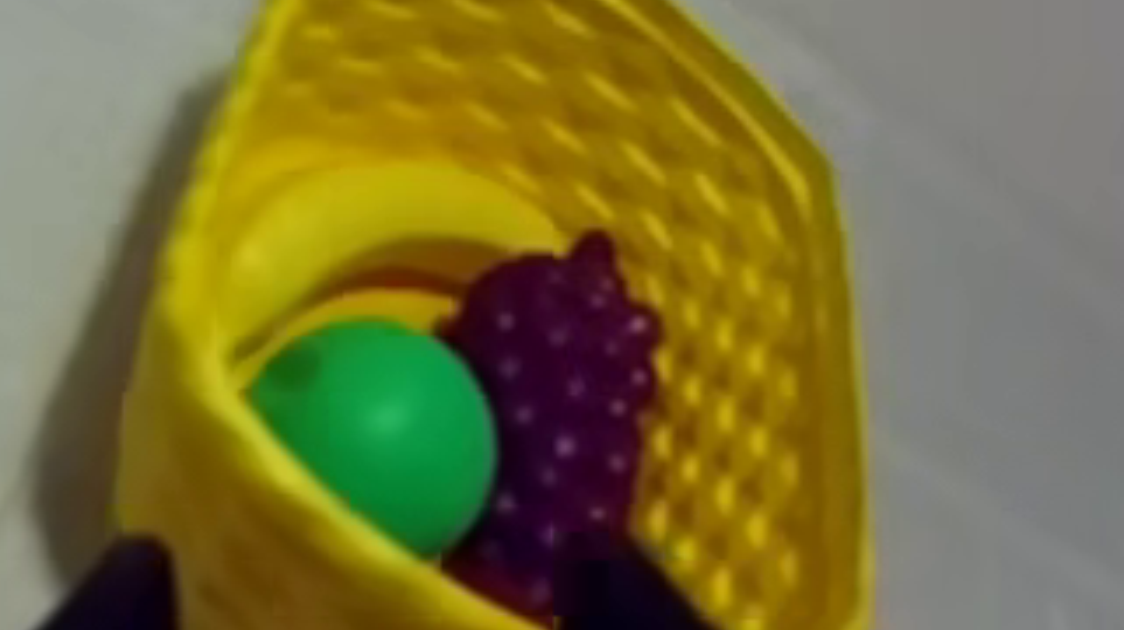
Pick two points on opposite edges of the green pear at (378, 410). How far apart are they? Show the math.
Real size ≈ 6.0 cm
Edges: (302, 333), (480, 512)
Size in the image = √((480 - 302)² + (512 - 333)²) = 252 px
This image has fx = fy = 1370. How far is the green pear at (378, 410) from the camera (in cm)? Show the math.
Depth = focal length · real size / size in the image = 1370 · 6.0 / 252 = 32.6 cm
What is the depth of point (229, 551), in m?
0.252
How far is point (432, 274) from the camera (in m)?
0.400
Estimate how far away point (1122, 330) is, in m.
0.663
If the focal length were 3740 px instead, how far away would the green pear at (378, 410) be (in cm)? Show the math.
Depth = focal length · real size / size in the image = 3740 · 6.0 / 252 = 89.0 cm
